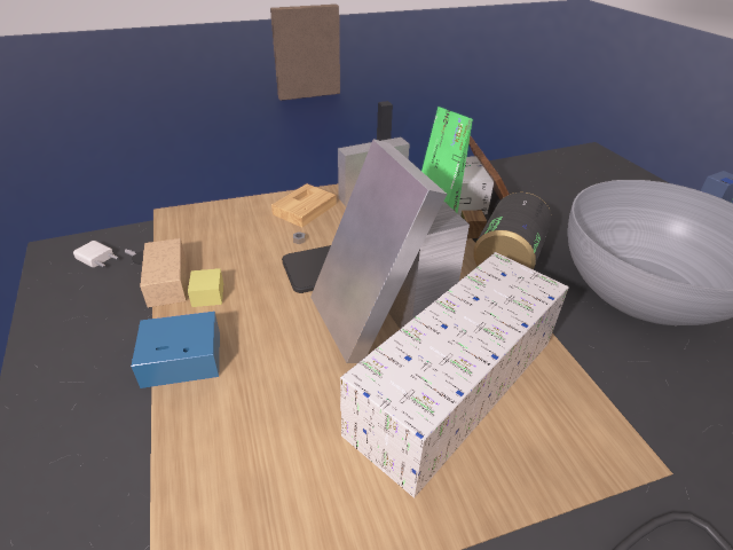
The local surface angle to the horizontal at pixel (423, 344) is 0°.
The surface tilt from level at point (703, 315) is 70°.
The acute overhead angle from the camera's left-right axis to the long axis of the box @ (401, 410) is 47°.
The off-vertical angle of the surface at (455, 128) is 13°.
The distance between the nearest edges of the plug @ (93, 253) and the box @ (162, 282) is 4 cm.
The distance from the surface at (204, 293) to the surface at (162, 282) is 5 cm.
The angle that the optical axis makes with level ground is 39°.
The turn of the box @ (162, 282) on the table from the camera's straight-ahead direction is 17°.
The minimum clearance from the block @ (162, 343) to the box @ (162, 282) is 6 cm.
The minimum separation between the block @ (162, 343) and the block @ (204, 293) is 5 cm.
